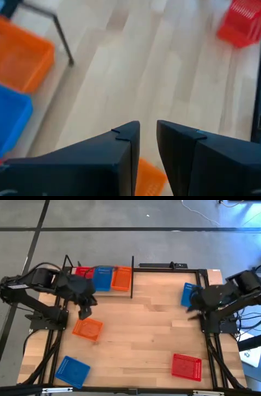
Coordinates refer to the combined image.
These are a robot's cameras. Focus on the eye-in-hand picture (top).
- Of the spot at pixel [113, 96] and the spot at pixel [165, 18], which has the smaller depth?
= spot at pixel [113, 96]
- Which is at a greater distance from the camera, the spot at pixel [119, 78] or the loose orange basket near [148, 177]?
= spot at pixel [119, 78]
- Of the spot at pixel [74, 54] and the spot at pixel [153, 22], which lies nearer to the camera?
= spot at pixel [74, 54]
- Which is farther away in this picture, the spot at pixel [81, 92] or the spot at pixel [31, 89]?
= spot at pixel [81, 92]
